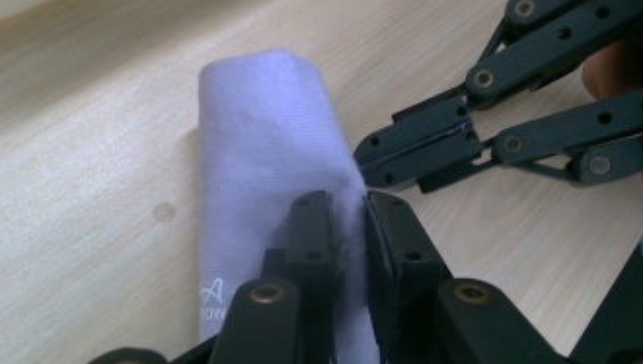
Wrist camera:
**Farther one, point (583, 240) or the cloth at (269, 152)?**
point (583, 240)

